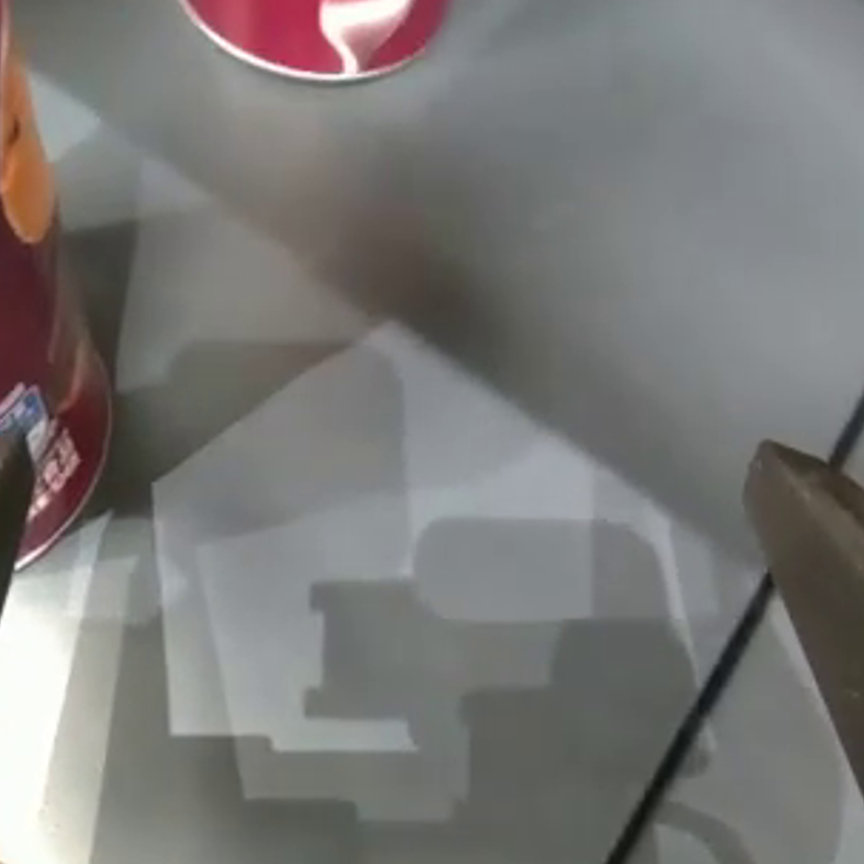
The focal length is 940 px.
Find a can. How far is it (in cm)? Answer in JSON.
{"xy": [312, 27], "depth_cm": 20.9}
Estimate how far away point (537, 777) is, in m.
0.175
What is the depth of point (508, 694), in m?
0.180
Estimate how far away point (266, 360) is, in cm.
20.1
